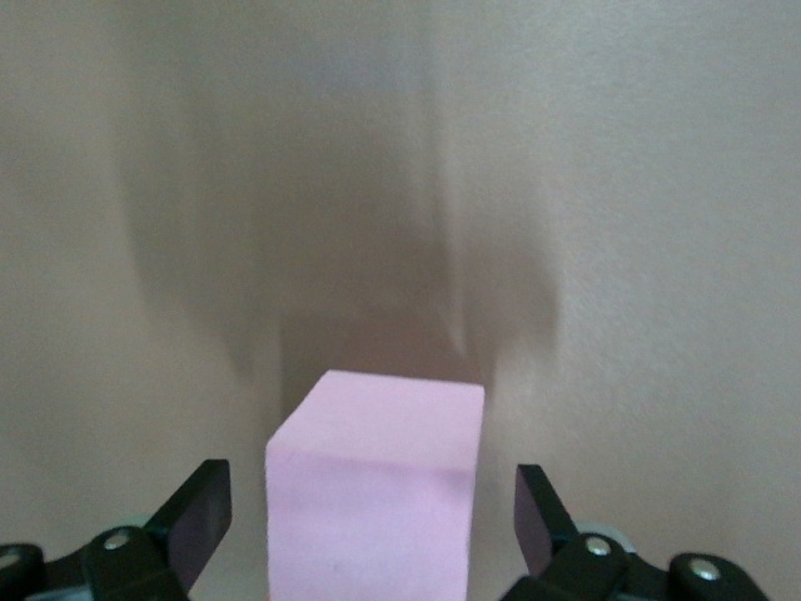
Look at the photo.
Work out how far the gripper fingertips are from the pink block.
A) 2 centimeters
B) 4 centimeters
C) 1 centimeter
B
